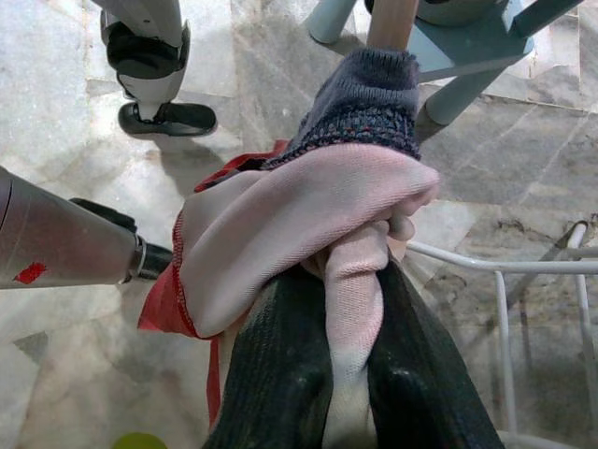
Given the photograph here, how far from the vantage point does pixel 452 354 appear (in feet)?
0.196

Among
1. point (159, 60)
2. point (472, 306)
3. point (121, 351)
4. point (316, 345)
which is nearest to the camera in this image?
point (316, 345)

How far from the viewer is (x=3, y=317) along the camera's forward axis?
646 millimetres

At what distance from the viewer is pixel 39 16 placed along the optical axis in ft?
2.432

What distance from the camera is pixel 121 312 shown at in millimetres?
691

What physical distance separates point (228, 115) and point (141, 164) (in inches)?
7.94

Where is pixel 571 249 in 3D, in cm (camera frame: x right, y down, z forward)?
(58.9, 6.2, 80.7)

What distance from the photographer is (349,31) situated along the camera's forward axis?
0.888 meters

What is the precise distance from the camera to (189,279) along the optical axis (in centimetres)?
10.3

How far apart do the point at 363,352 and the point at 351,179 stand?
29 mm

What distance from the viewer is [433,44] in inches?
24.81

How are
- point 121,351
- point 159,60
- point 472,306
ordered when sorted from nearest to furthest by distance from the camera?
point 159,60 → point 121,351 → point 472,306

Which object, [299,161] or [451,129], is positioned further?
[451,129]

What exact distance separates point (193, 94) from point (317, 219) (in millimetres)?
789

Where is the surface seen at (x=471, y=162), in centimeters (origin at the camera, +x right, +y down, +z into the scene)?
(42.7, -14.4, 92.6)

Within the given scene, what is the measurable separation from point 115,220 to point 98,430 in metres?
0.456

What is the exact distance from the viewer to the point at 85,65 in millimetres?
744

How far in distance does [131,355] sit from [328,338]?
0.735 m

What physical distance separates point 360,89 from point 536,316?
1024 millimetres

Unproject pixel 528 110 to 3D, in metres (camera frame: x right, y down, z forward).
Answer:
(0.603, -0.287, 0.980)

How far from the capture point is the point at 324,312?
0.064 m

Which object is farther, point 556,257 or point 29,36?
point 556,257

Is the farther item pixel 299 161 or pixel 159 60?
pixel 159 60
